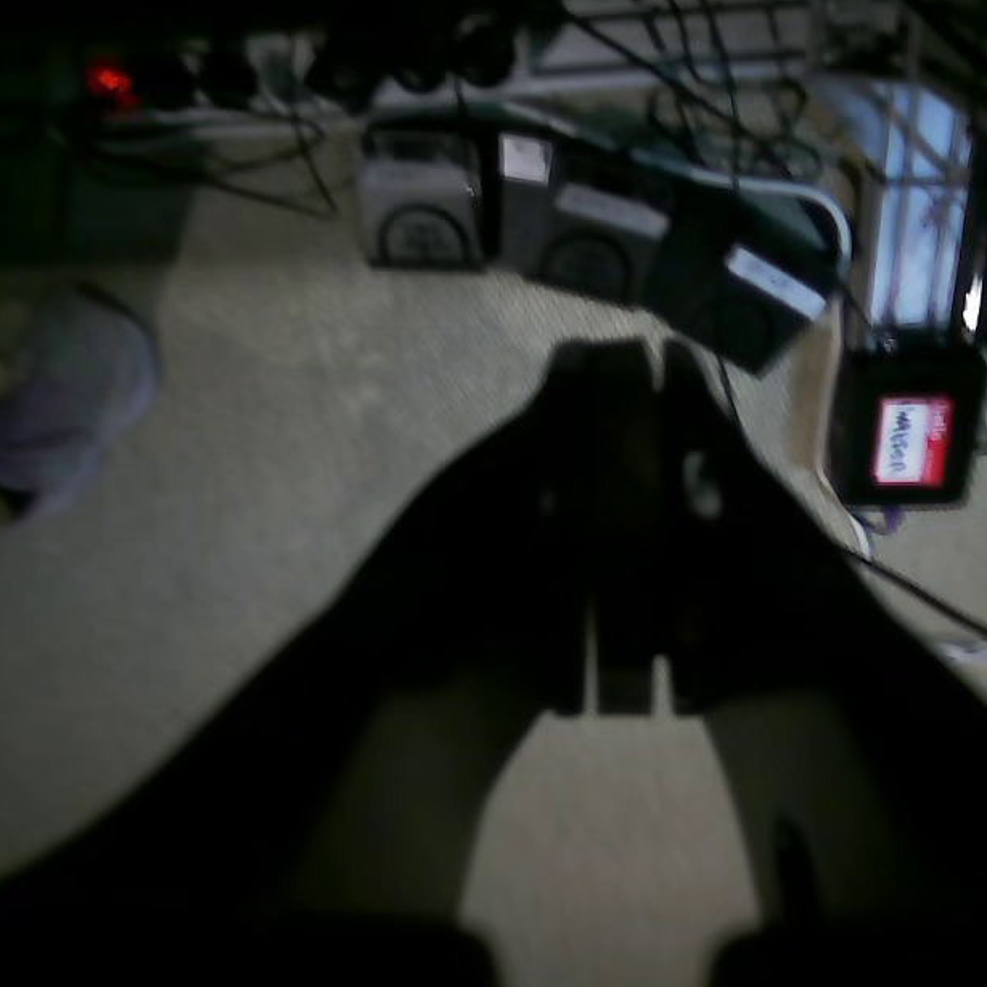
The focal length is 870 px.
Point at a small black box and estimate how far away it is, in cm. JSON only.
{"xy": [907, 439], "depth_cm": 57.2}
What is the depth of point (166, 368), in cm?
61.0
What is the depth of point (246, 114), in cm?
46.2
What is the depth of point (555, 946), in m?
0.964
